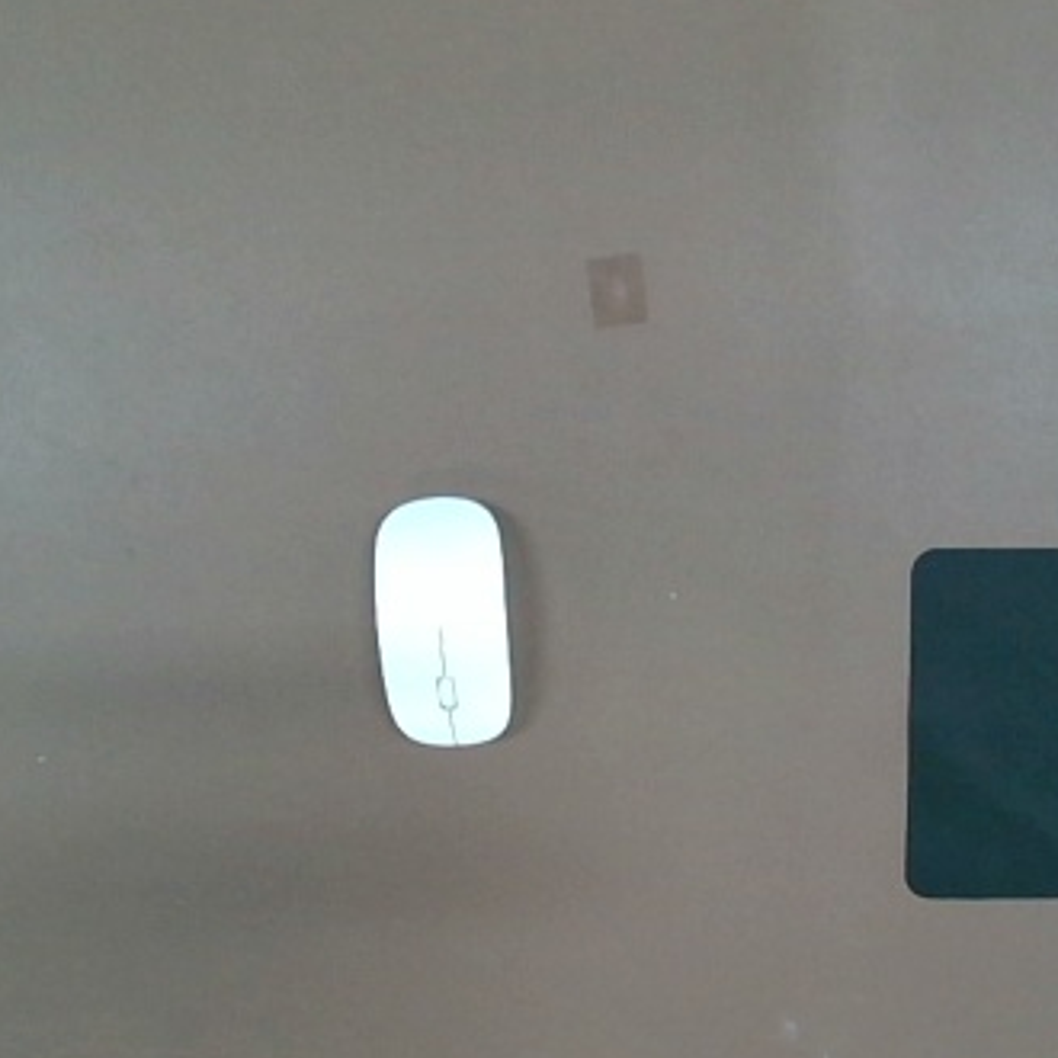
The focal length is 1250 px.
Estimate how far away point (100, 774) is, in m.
0.585
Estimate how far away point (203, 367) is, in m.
0.555
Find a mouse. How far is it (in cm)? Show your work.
Pixel: (444, 617)
Opposite edges: (433, 497), (451, 746)
Span in the image = √((451 - 433)² + (746 - 497)²) = 250 px
Physical span ≈ 11.3 cm
Depth = focal length × physical span / span in the image = 1250 × 11.3 / 250 = 56.5 cm
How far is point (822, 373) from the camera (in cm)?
54.4
